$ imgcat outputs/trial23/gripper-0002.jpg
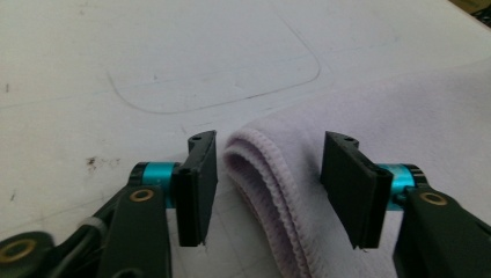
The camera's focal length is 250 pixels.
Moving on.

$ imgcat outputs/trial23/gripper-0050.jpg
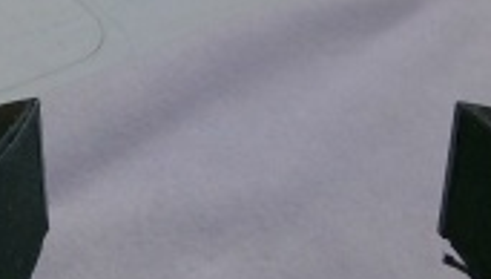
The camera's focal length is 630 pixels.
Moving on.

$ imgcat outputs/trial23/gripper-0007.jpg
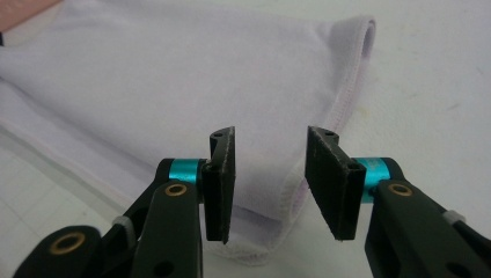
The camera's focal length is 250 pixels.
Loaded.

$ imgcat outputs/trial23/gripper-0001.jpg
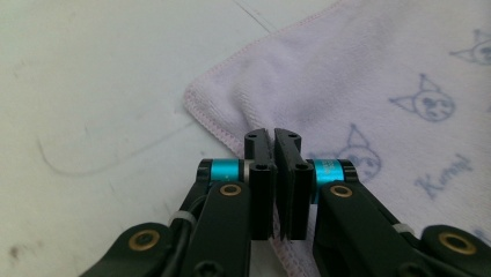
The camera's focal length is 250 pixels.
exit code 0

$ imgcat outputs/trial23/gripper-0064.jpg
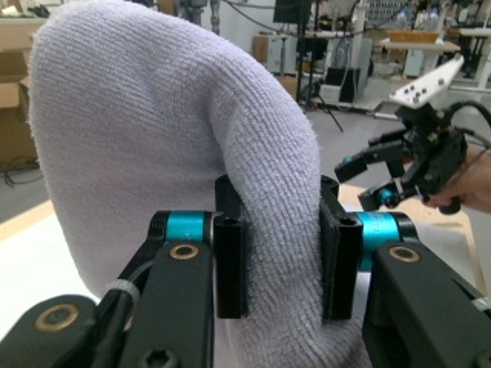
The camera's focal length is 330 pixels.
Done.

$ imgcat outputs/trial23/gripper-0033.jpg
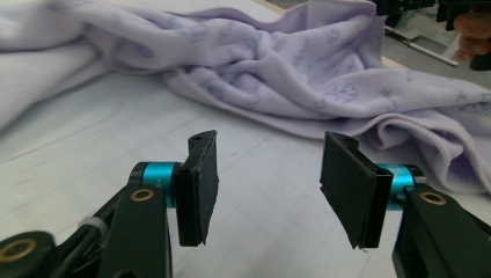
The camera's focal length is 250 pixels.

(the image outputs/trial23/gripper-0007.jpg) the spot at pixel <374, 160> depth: 7.8 cm
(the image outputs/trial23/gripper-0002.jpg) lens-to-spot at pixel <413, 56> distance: 24.1 cm
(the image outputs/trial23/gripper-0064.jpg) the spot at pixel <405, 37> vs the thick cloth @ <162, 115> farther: the spot at pixel <405, 37>
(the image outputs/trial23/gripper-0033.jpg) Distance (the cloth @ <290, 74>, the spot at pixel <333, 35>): 7.3 cm
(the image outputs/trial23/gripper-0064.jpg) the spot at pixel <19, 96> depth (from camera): 183.1 cm
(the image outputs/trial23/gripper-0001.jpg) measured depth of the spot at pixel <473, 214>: 8.5 cm
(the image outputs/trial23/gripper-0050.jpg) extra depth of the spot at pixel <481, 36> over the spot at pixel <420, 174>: 10.0 cm
